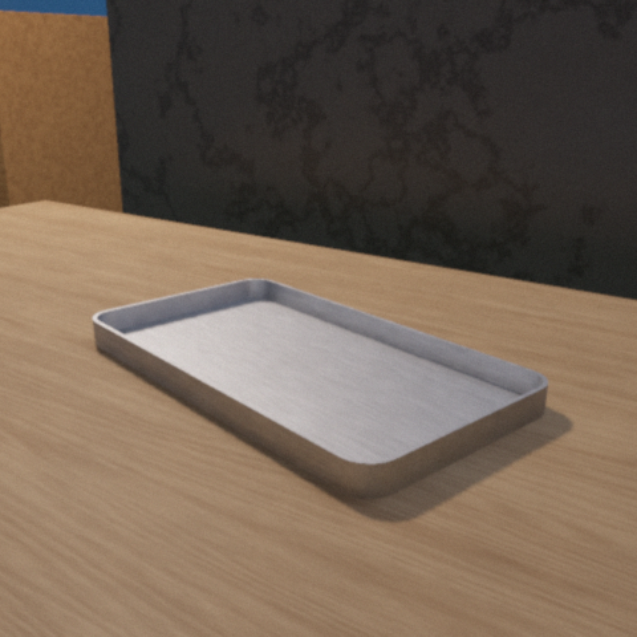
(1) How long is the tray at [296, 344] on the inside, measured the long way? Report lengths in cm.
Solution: ~32.9 cm.
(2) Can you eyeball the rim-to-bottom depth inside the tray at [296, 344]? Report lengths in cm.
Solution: ~1.9 cm.
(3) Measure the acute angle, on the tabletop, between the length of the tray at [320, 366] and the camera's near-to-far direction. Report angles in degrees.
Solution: ~42 degrees.
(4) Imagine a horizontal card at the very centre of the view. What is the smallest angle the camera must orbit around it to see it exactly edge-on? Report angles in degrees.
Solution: ~19 degrees.
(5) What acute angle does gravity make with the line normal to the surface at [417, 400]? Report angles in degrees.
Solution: ~0 degrees.
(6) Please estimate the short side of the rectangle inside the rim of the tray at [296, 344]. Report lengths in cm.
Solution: ~17.8 cm.
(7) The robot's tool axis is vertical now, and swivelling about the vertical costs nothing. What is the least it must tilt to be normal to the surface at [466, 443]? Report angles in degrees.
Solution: ~90 degrees.
